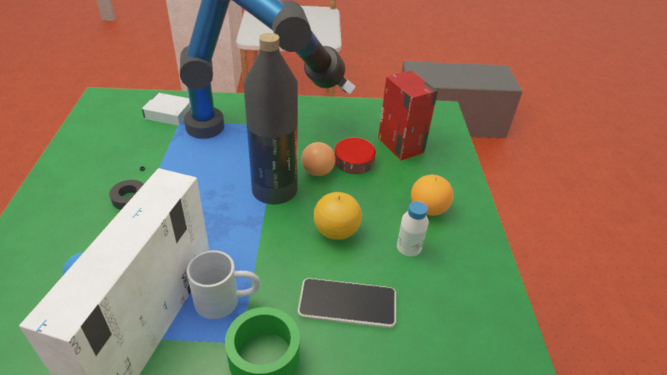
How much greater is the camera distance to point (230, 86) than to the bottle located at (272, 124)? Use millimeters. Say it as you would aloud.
one thousand seven hundred sixty-one millimetres
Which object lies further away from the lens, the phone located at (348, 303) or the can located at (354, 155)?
the can
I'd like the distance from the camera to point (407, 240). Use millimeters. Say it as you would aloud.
eight hundred thirty-five millimetres
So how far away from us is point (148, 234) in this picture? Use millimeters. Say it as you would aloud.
six hundred twenty-four millimetres
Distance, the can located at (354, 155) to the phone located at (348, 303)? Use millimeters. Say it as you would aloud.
three hundred thirty-five millimetres
